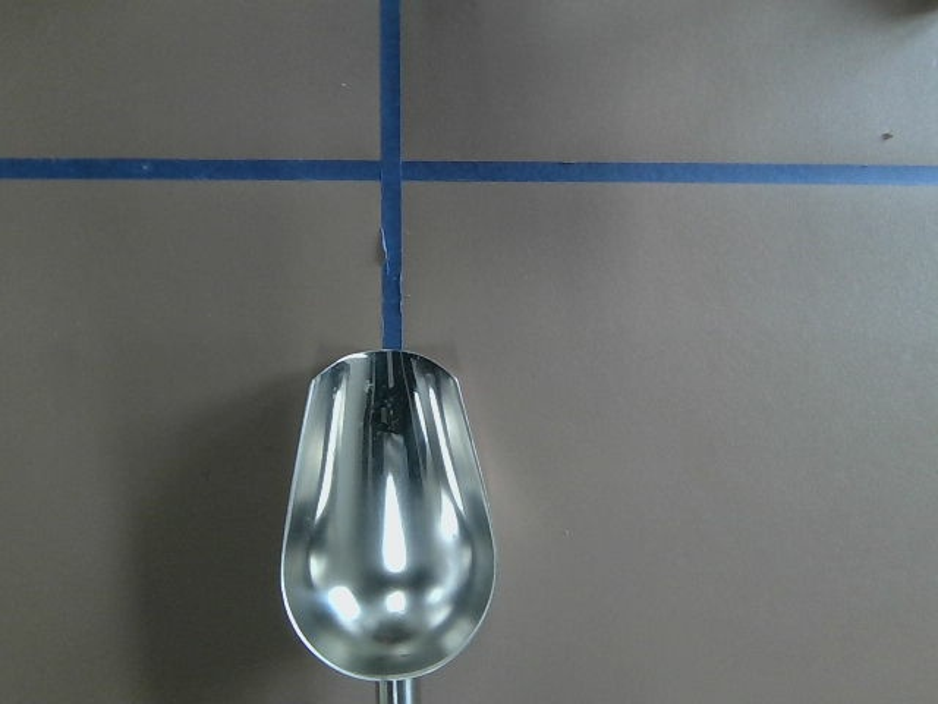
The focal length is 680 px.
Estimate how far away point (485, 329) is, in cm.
34.1
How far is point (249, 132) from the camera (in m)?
0.328
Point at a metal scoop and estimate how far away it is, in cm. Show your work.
Pixel: (389, 549)
Opposite edges: (288, 513), (492, 538)
Span in pixels = sqrt((492 - 288)^2 + (538 - 513)^2) = 206 px
True span ≈ 9.5 cm
Depth = focal length * true span / span in pixels = 680 * 9.5 / 206 = 31.4 cm
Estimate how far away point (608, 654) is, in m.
0.353
